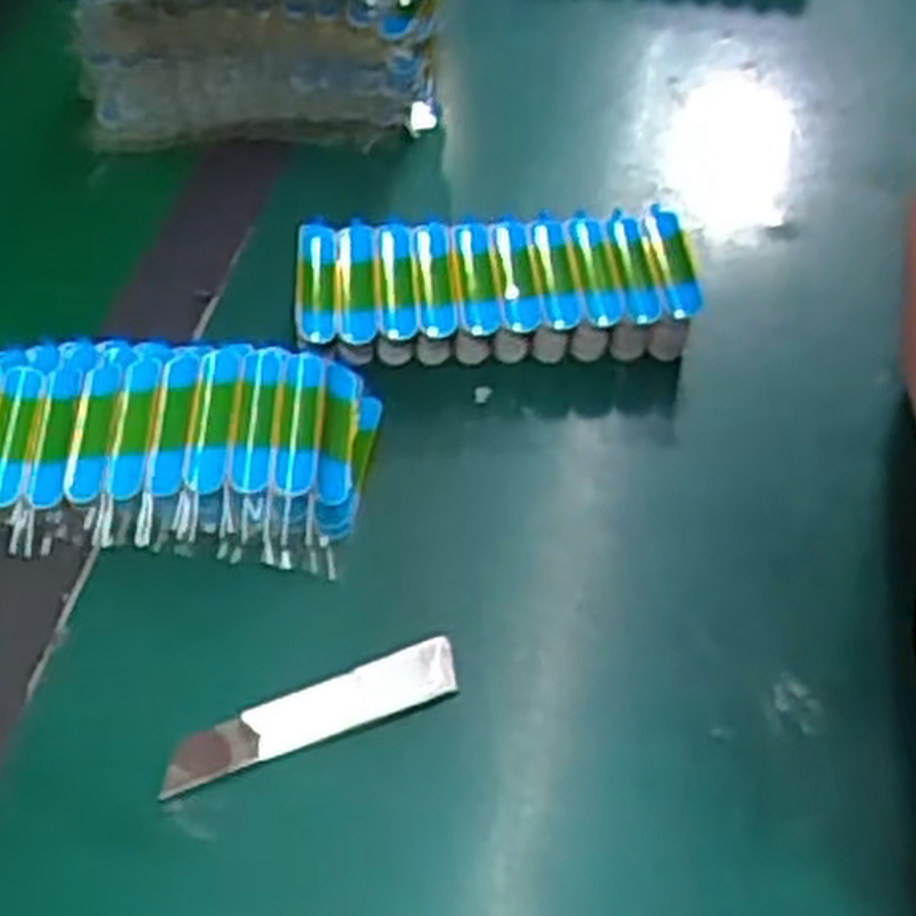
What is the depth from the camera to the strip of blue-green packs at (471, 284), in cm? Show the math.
Edges: (293, 292), (701, 287)
Actual size parallel to the image plane: about 16.6 cm
Apparent size = sqrt((701 - 293)^2 + (292 - 287)^2) = 408 px
Focal length: about 1260 px
Depth = focal length * actual size / apparent size = 1260 * 16.6 / 408 = 51.3 cm
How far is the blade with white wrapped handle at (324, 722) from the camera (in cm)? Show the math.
Edges: (165, 771), (455, 661)
Actual size parallel to the image plane: about 10.0 cm
Apparent size = sqrt((455 - 165)^2 + (771 - 661)^2) = 310 px
Depth = focal length * actual size / apparent size = 1260 * 10.0 / 310 = 40.6 cm
